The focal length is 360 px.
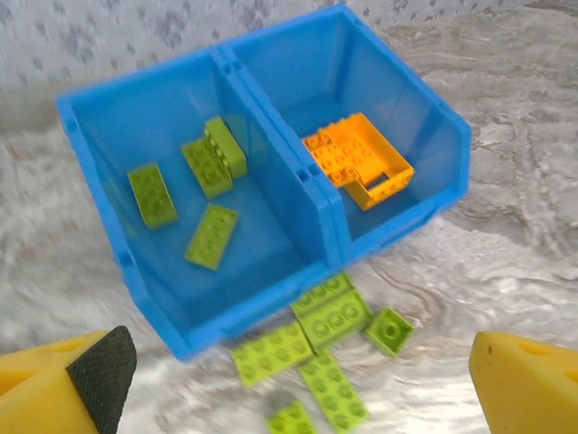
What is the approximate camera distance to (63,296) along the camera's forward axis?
1.104 ft

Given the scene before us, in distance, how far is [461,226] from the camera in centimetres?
39.3

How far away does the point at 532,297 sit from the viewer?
360 millimetres

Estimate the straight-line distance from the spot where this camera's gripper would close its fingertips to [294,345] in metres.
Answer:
0.228

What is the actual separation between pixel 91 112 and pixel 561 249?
0.498 metres

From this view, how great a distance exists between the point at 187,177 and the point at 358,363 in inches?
10.33

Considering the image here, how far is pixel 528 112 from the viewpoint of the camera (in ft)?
1.573

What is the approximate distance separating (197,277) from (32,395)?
29.2 centimetres

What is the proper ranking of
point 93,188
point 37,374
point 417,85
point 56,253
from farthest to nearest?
point 56,253 > point 417,85 > point 93,188 > point 37,374

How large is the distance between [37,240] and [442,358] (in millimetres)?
418

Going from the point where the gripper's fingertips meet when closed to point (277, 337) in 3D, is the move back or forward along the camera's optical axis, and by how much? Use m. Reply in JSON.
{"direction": "forward", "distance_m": 0.218}

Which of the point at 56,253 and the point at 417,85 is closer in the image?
the point at 417,85

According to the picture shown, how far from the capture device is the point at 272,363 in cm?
30.2

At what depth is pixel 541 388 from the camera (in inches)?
2.58

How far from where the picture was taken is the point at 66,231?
14.44 inches

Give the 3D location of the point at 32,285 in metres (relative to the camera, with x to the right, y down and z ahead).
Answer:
(-0.252, 0.066, 0.340)

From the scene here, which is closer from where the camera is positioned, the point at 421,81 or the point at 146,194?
the point at 421,81

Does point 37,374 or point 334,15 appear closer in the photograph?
point 37,374

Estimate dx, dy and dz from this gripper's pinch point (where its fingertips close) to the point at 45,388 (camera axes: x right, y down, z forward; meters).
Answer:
(-0.047, -0.004, -0.029)

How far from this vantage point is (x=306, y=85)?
442 mm

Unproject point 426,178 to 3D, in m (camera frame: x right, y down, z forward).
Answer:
(0.143, -0.042, 0.379)

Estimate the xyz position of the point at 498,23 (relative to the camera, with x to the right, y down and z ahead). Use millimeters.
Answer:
(332, -313, 566)

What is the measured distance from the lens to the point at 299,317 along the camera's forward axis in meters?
0.330

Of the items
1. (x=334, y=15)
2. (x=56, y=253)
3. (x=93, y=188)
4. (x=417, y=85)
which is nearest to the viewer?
(x=93, y=188)

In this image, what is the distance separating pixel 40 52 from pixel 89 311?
0.341m

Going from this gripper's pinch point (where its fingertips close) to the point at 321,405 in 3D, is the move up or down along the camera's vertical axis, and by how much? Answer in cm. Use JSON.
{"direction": "down", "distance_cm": 12.4}

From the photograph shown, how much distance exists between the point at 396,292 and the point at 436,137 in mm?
157
